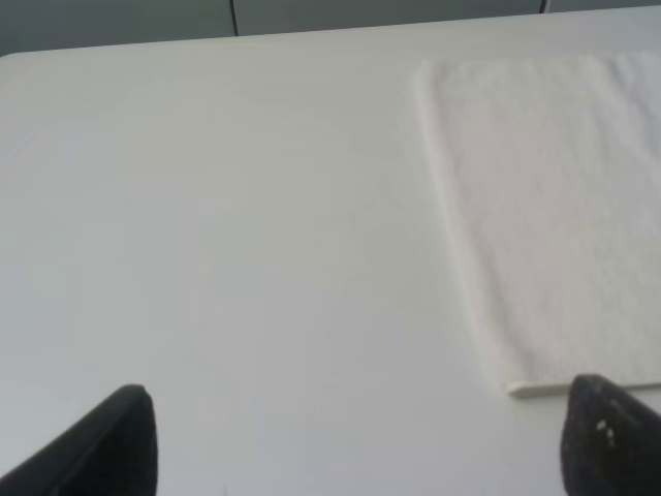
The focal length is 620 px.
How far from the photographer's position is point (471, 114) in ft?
1.907

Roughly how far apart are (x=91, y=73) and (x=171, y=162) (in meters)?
0.162

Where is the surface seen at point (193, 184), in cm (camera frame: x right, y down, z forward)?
(-12.1, -5.7, 53.2)

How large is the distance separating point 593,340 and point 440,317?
0.339 feet

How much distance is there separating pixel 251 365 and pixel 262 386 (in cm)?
1.8

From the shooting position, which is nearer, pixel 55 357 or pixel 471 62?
pixel 55 357

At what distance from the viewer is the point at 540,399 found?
40.7 cm

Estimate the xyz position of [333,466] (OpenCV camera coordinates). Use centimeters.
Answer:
(-0.2, 12.9, 37.9)

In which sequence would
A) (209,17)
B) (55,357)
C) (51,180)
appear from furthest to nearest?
(209,17), (51,180), (55,357)

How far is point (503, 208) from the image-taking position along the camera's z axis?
50.4 centimetres

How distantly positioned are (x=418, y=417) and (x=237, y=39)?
45.4 centimetres

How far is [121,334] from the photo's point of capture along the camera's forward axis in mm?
438

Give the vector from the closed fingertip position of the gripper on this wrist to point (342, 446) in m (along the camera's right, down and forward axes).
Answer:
(0.000, 0.090, 0.263)

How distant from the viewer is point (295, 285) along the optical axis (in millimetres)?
465

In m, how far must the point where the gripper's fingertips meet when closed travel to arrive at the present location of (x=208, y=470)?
0.285

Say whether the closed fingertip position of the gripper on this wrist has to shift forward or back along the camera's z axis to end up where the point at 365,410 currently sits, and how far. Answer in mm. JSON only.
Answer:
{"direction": "forward", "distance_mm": 278}

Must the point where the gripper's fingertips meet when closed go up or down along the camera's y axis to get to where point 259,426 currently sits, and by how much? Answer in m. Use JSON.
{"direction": "down", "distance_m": 0.080}

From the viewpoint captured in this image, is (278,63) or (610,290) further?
(278,63)

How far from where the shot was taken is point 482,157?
541 mm

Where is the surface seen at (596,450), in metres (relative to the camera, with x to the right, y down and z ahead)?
(0.045, 0.034, 0.109)

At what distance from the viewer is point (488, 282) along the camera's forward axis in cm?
45.9

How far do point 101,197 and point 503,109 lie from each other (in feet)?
1.202

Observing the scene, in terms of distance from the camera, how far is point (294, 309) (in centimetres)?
45.2

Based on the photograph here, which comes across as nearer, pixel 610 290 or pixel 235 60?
pixel 610 290

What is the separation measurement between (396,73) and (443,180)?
16.0 cm

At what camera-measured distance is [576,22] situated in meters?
0.690

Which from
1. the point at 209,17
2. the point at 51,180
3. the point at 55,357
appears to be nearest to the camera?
the point at 55,357
